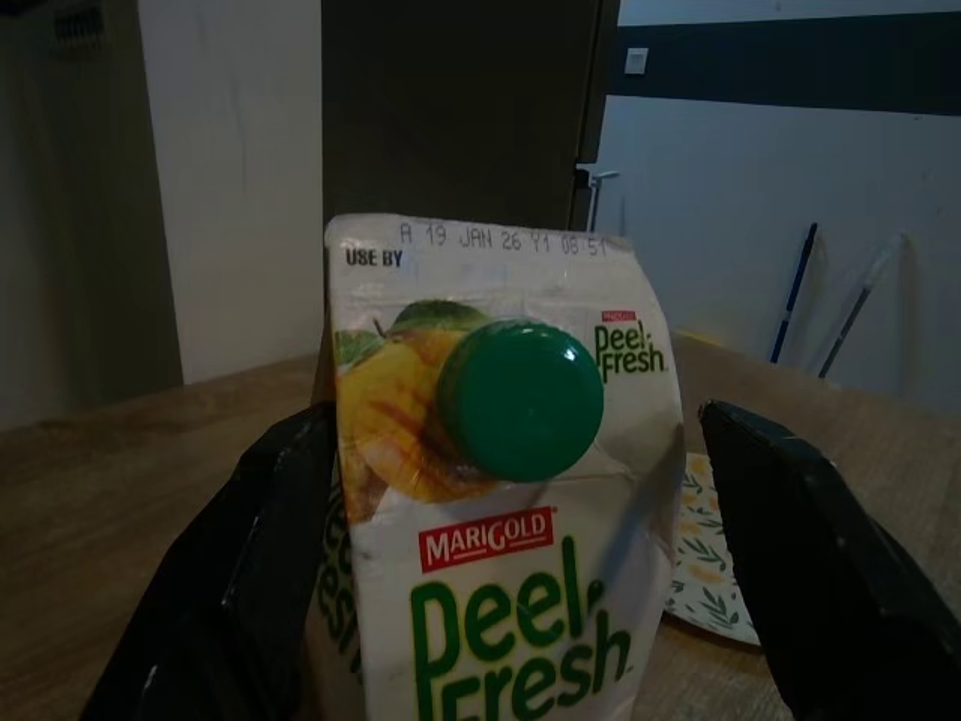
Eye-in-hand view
Give your best guess for how wide the green cap is. Give it in centimetres. No need to be exact. Spell it out. -> Three centimetres.
what depth is the green cap at
Give it in centimetres. No need to be exact. Spell it out. -> Nine centimetres.
